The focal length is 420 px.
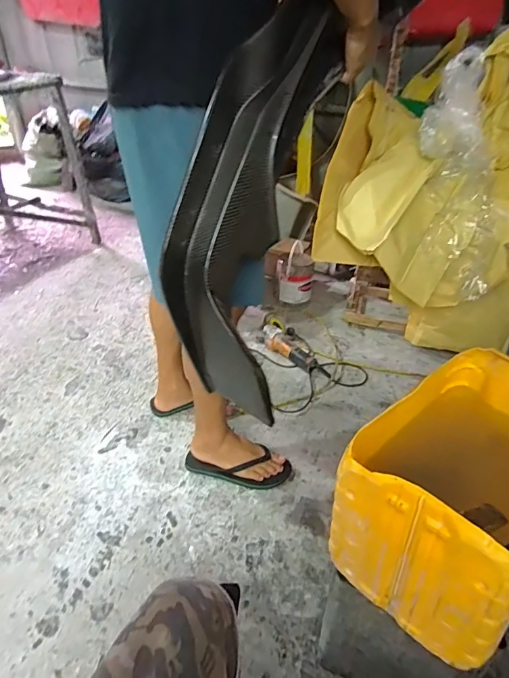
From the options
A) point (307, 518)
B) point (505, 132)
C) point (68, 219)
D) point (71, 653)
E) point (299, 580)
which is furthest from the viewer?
point (68, 219)

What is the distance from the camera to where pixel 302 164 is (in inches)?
94.30

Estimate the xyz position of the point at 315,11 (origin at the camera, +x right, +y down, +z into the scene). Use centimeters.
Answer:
(9.7, -51.8, 66.5)

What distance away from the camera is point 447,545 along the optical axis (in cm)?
45.2

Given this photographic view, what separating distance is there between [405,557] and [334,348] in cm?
117.5

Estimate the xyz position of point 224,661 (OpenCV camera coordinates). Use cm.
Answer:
(-3.0, 33.3, 43.8)

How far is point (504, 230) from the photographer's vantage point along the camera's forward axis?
126.0 cm

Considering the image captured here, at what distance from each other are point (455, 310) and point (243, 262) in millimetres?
1041

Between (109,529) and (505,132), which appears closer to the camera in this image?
(109,529)

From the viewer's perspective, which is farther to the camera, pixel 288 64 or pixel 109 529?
pixel 109 529

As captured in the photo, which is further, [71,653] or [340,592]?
[71,653]

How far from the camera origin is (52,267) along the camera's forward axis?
7.323 feet

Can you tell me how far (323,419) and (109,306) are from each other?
1113 millimetres

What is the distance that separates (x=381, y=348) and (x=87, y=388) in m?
1.098

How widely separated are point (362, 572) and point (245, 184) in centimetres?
59.6

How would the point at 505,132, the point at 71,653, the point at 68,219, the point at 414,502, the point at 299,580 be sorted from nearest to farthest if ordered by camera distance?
the point at 414,502 < the point at 71,653 < the point at 299,580 < the point at 505,132 < the point at 68,219

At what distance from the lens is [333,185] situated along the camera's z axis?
4.323 feet

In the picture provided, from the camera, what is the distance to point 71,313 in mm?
1843

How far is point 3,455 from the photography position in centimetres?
119.3

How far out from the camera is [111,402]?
1367 mm

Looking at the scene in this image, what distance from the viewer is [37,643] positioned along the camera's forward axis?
2.673 feet

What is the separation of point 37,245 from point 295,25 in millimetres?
2195

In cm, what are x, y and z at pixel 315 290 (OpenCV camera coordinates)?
(29.2, -23.1, 201.5)
